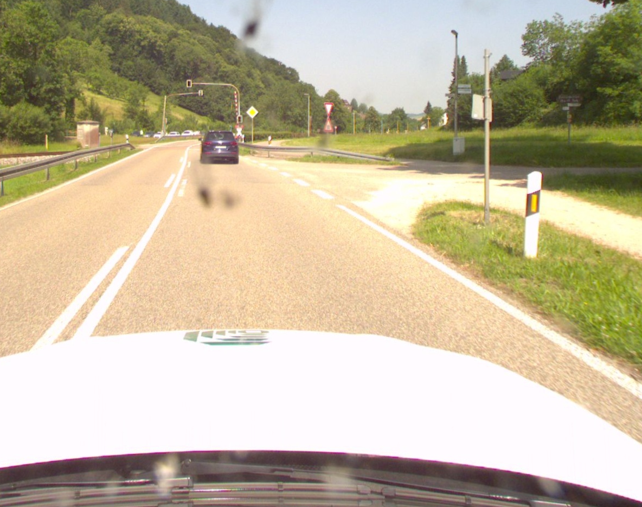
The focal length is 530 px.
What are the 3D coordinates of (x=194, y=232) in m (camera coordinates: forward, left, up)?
(8.00, 1.96, 0.28)

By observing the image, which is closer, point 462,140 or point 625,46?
point 462,140

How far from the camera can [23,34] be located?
185 ft

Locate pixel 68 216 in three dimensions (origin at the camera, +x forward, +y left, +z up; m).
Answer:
(9.21, 4.70, 0.58)

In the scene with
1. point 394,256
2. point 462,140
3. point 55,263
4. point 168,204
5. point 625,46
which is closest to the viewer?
point 55,263

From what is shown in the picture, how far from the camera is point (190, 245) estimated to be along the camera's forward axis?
7123mm

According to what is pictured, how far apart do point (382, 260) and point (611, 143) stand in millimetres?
23868

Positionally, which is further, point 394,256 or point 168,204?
point 168,204

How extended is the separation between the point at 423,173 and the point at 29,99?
2409 inches

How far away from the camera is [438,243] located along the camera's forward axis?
7.45 m

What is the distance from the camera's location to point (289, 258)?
662cm

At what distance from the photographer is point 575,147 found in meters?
24.1

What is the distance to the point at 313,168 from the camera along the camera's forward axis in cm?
2192

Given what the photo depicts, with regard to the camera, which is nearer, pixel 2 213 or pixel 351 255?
pixel 351 255

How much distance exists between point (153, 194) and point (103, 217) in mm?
3354

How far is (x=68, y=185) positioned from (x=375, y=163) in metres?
14.7

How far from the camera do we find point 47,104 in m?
60.2

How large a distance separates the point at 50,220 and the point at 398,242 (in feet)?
19.4

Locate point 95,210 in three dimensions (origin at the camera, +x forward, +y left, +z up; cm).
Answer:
(1004, 455, 77)

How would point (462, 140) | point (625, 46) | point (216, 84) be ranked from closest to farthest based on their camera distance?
point (462, 140)
point (216, 84)
point (625, 46)

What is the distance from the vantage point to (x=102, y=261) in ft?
20.4

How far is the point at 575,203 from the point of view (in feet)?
42.0

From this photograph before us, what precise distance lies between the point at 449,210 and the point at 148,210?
5.75 metres
